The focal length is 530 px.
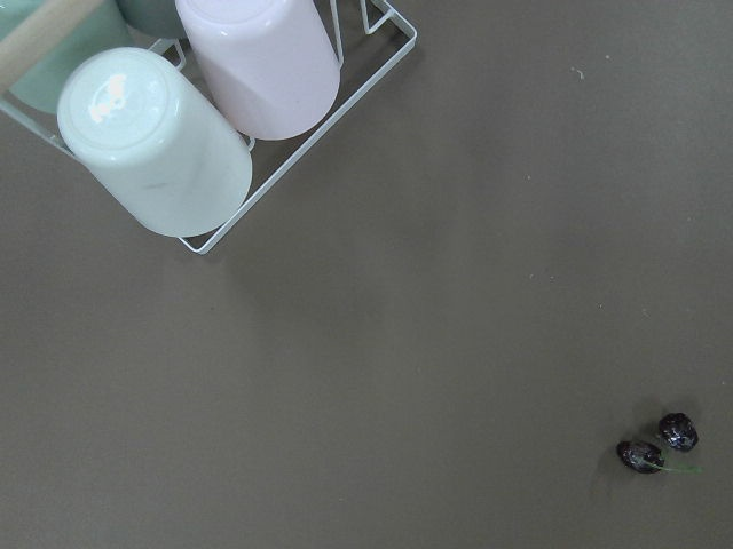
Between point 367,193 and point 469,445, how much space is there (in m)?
0.195

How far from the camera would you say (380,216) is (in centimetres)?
38.9

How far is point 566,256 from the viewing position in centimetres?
39.2

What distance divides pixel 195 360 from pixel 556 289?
0.264 metres

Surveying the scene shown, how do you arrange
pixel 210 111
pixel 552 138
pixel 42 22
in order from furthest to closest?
pixel 552 138
pixel 210 111
pixel 42 22

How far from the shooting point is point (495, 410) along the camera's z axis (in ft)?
1.249

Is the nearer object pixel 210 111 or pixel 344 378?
pixel 210 111

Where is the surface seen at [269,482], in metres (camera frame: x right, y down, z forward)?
(-0.068, 0.143, 0.371)

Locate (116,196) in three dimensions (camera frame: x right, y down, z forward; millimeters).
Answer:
(-122, -40, 259)

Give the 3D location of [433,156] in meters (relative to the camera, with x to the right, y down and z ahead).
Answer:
(0.049, -0.090, 0.394)

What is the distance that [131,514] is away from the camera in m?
0.366

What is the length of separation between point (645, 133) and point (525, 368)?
0.658ft

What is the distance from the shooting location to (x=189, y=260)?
382 millimetres

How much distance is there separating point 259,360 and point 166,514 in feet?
0.399

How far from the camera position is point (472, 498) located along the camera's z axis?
0.375m

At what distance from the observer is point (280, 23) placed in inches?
9.39

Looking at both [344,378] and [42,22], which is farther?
[344,378]

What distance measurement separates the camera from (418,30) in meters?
0.402

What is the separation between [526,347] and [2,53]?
1.127 ft

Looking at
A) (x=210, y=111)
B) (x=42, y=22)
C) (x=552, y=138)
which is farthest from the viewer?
(x=552, y=138)

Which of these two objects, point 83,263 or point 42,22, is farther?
point 83,263

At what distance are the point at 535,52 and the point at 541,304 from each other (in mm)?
192

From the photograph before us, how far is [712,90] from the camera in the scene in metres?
0.406
